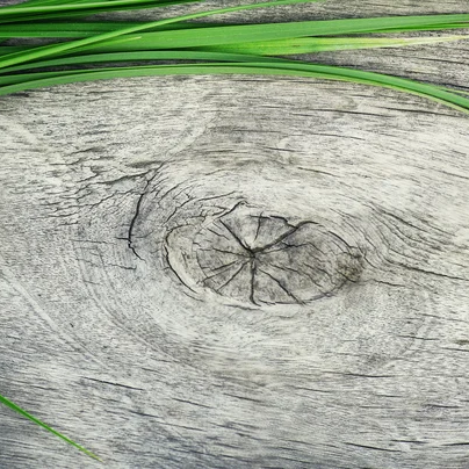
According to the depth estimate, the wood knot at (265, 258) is thirty-two centimetres from the camera.
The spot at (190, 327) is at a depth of thirty-two centimetres.
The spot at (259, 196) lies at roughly thirty-one centimetres from the camera.
